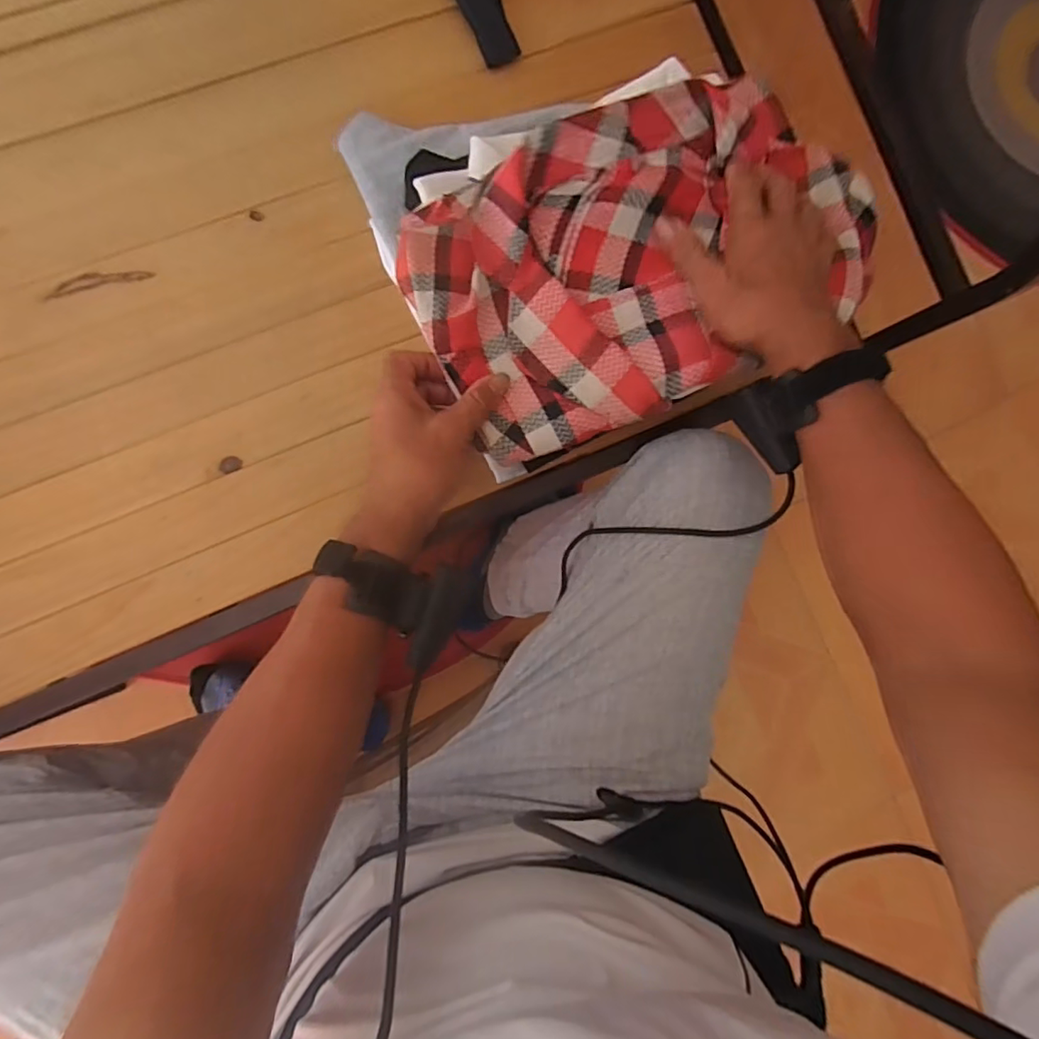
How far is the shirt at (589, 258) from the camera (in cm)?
41.3
